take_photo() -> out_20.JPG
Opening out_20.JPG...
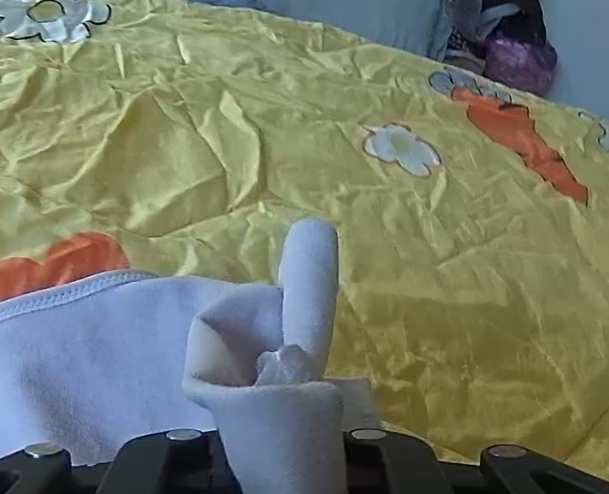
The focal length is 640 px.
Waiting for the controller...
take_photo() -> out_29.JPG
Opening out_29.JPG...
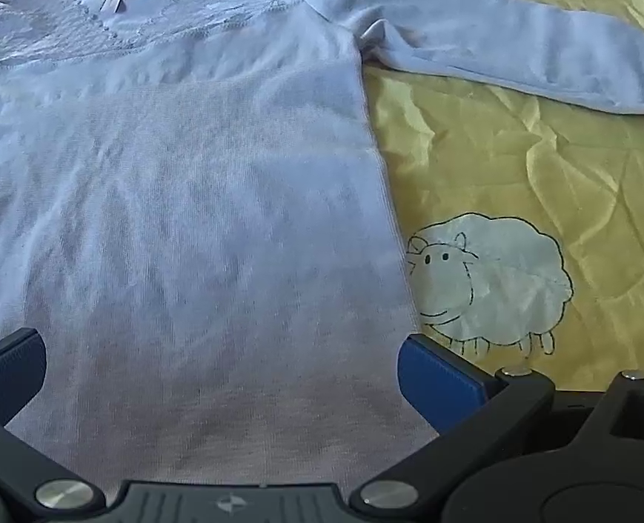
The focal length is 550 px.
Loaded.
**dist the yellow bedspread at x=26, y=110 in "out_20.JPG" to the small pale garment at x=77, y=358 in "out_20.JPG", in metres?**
I'd say 0.209 meters.

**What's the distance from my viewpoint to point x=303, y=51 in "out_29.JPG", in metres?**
I'd estimate 0.305 meters.

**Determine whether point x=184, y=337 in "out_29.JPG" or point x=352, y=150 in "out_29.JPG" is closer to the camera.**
The closer one is point x=184, y=337 in "out_29.JPG".

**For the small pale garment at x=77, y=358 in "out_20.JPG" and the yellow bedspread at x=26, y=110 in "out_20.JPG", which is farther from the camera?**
The yellow bedspread, it's more distant.

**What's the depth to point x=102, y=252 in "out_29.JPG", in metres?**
Roughly 0.225 meters.

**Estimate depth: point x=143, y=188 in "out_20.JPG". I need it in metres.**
It's about 0.333 meters away.

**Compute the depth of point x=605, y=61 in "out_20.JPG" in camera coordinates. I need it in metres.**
Estimated at 1.789 meters.

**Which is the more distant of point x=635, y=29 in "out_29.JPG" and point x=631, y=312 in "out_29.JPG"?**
That's point x=635, y=29 in "out_29.JPG".

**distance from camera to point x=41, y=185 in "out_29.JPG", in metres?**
0.255 meters from the camera.

